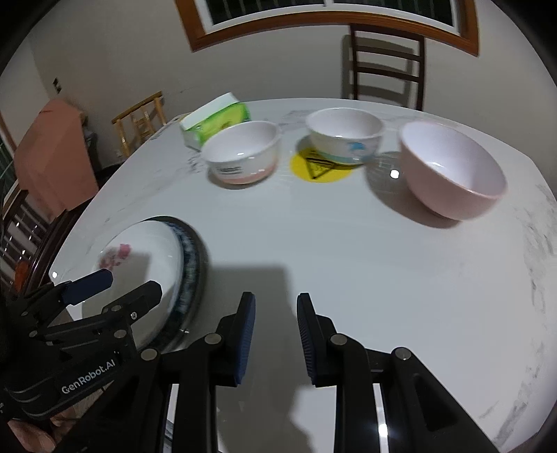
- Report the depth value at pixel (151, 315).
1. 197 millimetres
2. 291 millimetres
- 1
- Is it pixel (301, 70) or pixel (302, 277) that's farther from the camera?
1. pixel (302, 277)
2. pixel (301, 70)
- 2
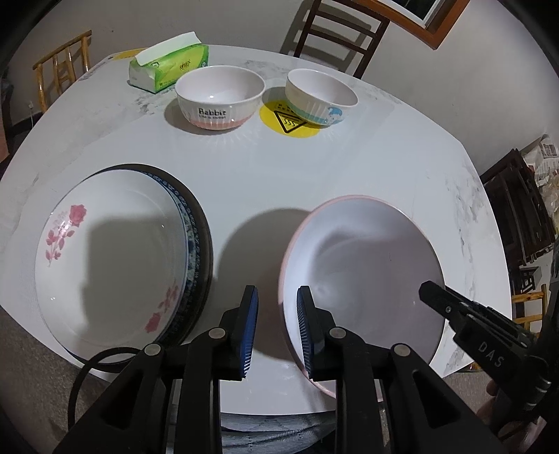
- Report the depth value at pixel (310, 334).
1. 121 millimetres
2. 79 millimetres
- 2
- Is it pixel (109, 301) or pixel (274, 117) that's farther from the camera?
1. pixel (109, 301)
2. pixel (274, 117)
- 2
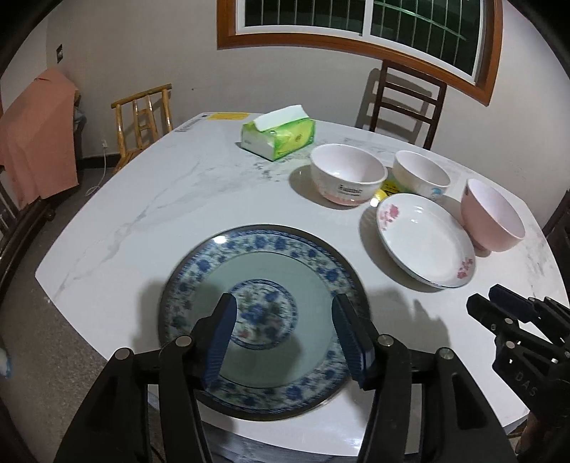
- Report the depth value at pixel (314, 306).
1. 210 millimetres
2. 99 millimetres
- 1
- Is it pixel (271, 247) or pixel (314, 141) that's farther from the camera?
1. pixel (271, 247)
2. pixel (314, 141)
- 2
